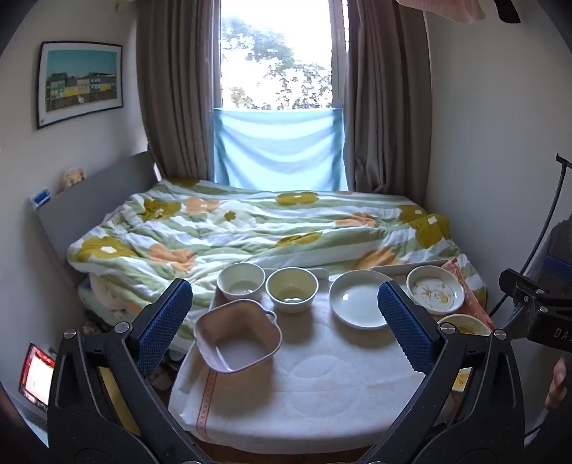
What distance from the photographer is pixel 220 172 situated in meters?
1.701

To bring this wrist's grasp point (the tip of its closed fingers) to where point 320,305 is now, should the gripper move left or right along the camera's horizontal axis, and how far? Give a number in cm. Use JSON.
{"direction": "right", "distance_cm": 8.1}

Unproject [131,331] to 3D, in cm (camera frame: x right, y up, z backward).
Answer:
(-5.8, -4.2, -6.1)

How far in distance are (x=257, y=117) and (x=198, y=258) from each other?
43.62 inches

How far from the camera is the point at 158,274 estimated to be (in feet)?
2.426

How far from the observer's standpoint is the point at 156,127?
1341 mm

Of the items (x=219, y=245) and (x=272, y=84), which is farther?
(x=272, y=84)

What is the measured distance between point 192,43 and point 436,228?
1.862 metres

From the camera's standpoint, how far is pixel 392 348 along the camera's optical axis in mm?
349

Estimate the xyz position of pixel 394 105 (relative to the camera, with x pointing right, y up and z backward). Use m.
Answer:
(0.737, 0.770, -1.201)

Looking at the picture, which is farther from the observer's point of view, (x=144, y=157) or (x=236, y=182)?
(x=236, y=182)

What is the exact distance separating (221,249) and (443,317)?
0.902 m

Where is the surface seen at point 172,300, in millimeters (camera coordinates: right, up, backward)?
(-52, -37, -88)

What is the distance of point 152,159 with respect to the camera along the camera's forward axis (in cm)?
143.9

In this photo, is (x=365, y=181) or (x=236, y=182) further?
(x=236, y=182)

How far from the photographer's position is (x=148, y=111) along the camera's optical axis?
1273 millimetres

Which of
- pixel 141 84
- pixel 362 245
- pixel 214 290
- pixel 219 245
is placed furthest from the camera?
pixel 141 84

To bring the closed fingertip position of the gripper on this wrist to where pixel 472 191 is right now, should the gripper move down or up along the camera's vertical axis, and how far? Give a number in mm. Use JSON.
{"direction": "up", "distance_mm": 188}

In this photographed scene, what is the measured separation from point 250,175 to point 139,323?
5.504ft

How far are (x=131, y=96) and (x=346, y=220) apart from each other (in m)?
1.718

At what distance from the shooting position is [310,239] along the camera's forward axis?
2.944 feet

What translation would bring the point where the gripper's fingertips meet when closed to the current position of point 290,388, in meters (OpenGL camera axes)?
(0.010, -0.257, -0.169)

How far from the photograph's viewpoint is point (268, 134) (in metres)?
1.551

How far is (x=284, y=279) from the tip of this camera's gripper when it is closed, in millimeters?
388

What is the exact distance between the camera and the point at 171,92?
124.5 centimetres

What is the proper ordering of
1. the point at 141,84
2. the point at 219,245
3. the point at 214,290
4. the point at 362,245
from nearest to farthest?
the point at 214,290, the point at 362,245, the point at 219,245, the point at 141,84

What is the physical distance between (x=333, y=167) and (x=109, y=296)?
1643mm
